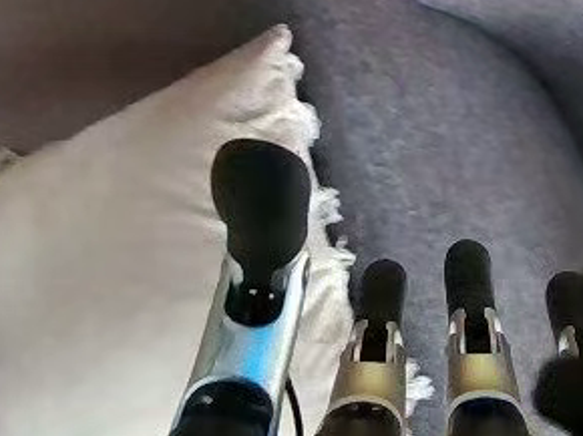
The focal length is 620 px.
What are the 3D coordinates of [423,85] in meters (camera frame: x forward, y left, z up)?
(0.705, -0.153, 0.158)

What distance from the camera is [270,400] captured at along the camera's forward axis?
104 millimetres

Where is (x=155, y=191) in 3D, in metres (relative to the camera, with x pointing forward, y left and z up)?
(0.591, 0.118, 0.027)

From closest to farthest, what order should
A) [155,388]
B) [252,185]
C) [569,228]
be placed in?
[252,185], [155,388], [569,228]

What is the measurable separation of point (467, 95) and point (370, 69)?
17.9 centimetres

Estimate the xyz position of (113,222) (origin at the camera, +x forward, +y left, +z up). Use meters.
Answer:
(0.608, 0.156, 0.001)

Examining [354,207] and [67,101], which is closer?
[354,207]

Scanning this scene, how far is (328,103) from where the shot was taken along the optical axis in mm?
645

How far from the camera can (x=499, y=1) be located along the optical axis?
0.83 m

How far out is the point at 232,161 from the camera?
0.09 m

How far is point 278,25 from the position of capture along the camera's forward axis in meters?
0.63

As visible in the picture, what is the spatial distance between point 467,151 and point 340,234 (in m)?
0.19

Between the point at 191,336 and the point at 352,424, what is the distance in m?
0.47

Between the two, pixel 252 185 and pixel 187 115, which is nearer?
pixel 252 185

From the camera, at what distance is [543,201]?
0.81 meters

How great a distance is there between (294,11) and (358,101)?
12.3 cm

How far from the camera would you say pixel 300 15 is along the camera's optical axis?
0.65m

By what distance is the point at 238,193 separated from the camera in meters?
0.09

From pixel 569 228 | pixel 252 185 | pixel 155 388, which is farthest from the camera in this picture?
pixel 569 228

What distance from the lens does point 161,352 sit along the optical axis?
57.8cm

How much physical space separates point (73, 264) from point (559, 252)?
0.58 meters

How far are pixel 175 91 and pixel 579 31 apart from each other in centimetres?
66.5

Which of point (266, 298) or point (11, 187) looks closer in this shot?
point (266, 298)
